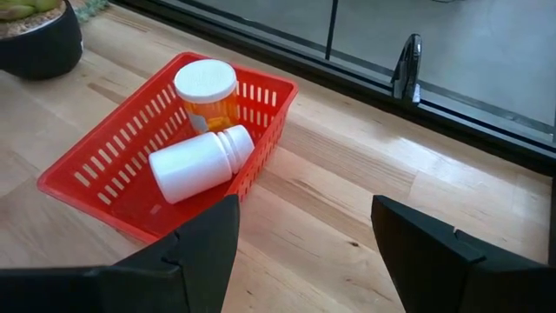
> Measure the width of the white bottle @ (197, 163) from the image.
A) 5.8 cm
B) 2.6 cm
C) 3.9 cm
C)
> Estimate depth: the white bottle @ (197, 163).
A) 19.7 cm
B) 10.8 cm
A)
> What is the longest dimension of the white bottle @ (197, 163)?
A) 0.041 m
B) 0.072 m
B)
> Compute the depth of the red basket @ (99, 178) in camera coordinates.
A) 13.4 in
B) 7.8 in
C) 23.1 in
B)
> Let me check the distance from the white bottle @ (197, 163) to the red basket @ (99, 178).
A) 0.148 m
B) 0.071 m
B)
